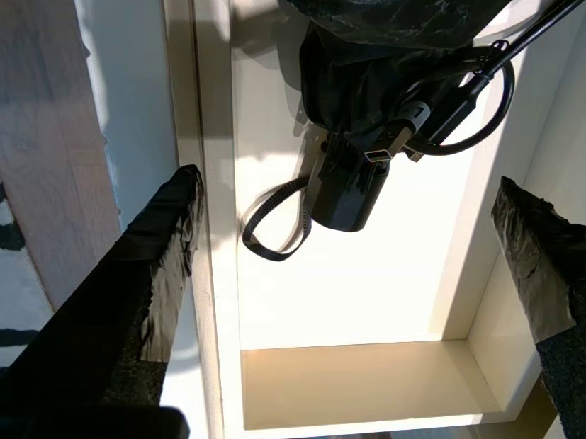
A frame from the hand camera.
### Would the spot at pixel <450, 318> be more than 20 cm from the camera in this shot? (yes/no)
Yes.

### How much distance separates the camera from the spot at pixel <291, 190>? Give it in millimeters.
Approx. 257 mm.

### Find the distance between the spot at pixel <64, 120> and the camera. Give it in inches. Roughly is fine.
Approx. 21 in.

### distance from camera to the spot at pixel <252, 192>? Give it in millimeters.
Approx. 259 mm.

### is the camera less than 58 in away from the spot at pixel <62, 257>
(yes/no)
Yes.

